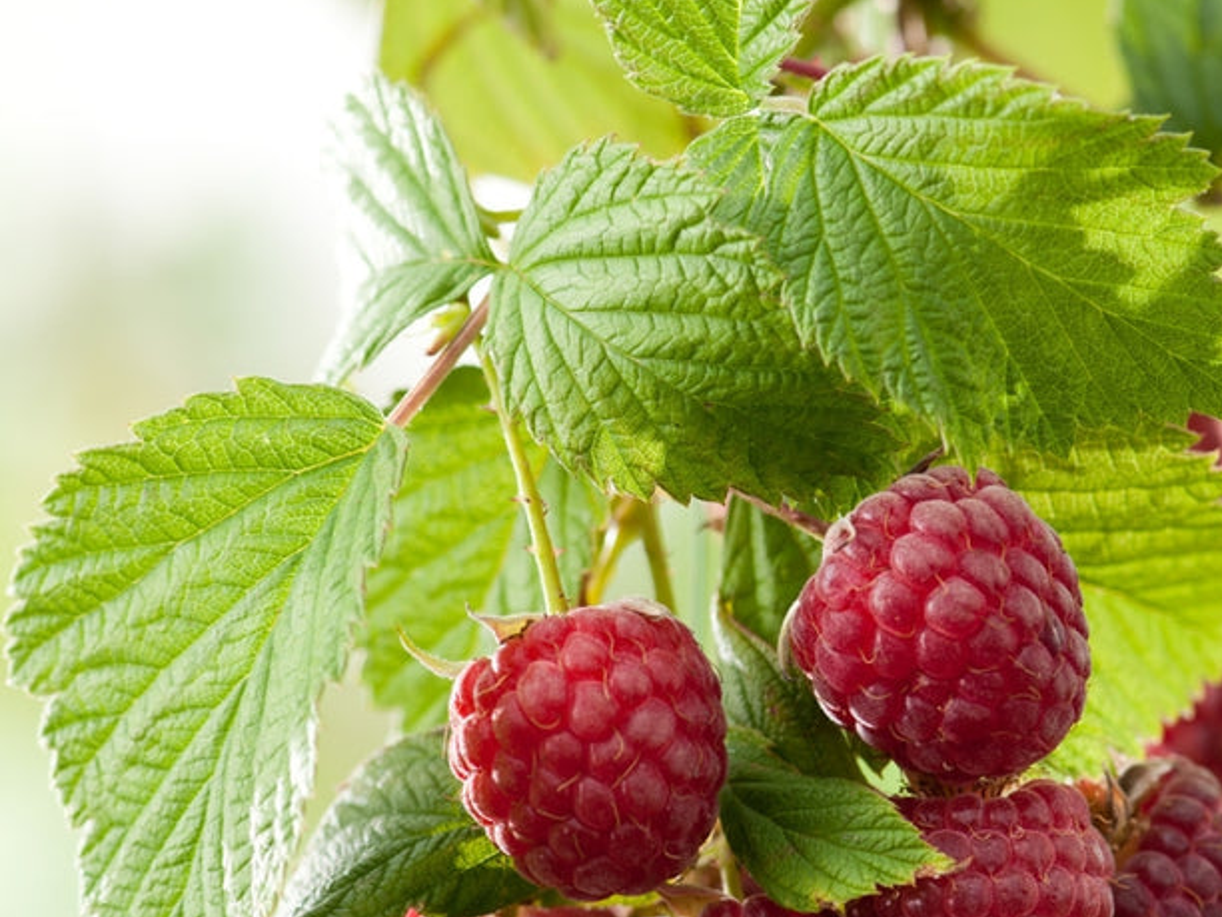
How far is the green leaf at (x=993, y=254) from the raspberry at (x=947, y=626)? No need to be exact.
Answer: 30 millimeters
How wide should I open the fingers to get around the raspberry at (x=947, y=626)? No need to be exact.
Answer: 22 millimeters
